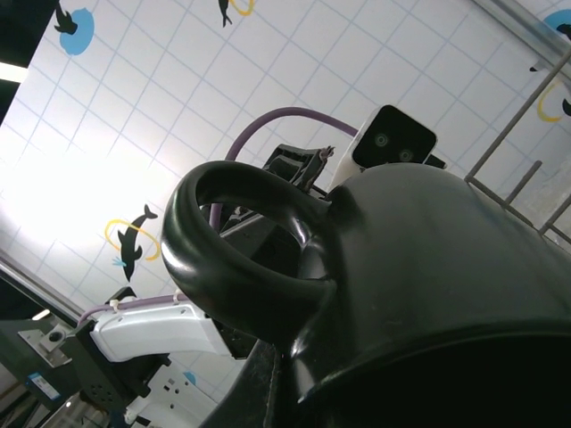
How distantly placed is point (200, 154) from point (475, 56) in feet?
1.838

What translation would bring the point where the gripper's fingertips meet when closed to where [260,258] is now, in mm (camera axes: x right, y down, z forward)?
(-17, -12, 87)

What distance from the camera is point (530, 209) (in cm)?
58.8

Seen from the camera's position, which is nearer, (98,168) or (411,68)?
(411,68)

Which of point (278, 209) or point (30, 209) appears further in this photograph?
point (30, 209)

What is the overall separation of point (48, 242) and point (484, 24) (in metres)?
1.030

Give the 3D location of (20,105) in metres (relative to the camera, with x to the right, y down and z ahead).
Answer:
(-0.587, -0.238, 0.753)

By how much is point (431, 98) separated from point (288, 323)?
0.684 metres

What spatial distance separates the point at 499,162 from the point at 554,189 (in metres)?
0.118

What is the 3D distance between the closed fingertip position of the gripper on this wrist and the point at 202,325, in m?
0.253

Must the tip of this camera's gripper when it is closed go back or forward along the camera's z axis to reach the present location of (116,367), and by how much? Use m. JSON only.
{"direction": "forward", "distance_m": 0.312}

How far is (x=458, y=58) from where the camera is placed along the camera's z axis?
2.081 ft

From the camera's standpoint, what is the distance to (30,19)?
2324 mm

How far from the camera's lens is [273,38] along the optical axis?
66.2 centimetres

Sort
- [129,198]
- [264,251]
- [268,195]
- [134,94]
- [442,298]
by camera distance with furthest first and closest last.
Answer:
[129,198], [134,94], [264,251], [268,195], [442,298]

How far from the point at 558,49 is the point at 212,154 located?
651 mm

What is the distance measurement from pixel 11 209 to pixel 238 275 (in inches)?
38.99

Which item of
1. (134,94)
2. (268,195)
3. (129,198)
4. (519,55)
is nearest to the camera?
(268,195)

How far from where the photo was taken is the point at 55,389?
2.042 ft

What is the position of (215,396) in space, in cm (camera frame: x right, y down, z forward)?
(-17.7, 43.8, 83.6)

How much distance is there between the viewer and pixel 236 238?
17.0 centimetres

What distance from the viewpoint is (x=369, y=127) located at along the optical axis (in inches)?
8.46

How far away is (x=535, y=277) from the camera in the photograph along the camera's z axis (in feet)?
0.225

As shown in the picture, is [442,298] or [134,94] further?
[134,94]

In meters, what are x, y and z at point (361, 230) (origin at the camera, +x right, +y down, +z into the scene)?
(0.018, 0.004, 0.088)

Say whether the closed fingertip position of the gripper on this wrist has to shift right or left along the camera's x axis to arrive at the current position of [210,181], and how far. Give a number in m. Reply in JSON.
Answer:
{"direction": "left", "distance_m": 0.025}

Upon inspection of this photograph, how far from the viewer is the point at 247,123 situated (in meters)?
0.704
